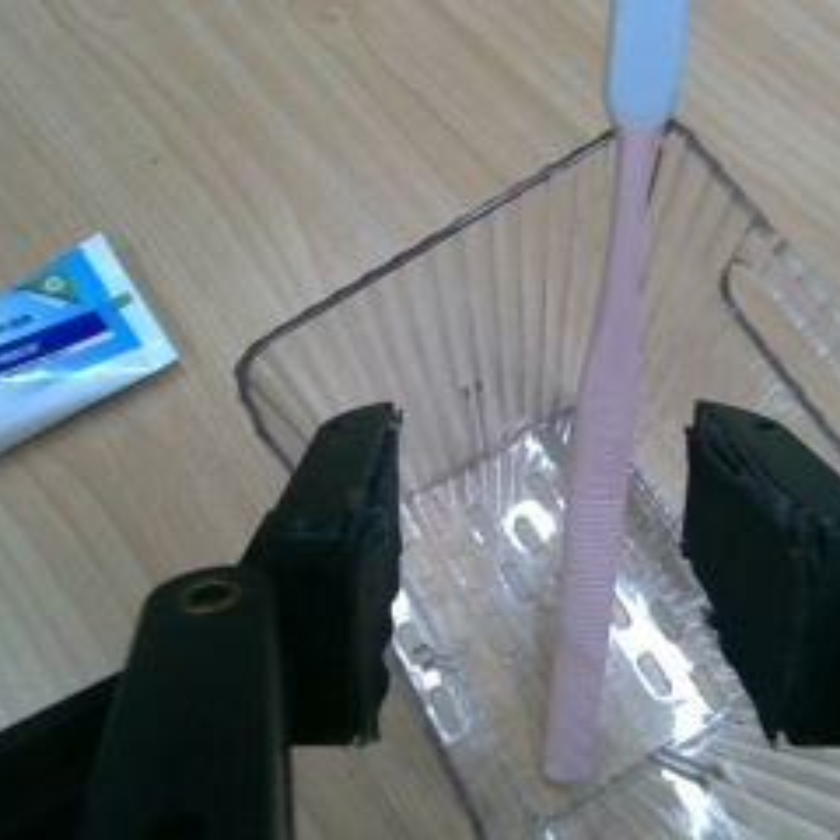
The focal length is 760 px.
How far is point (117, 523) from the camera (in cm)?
23.2
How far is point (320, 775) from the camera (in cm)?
20.4
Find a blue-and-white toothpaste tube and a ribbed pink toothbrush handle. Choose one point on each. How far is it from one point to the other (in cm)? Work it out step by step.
Blue-and-white toothpaste tube: at (64, 341), depth ≈ 23.9 cm
Ribbed pink toothbrush handle: at (607, 418), depth ≈ 15.2 cm
Gap across the image ≈ 15.8 cm
Depth gap = 23.9 − 15.2 = 8.7 cm
Distance = √(gap across the image² + depth gap²) = √(15.8² + 8.7²) = 18.0 cm
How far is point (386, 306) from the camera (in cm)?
13.9
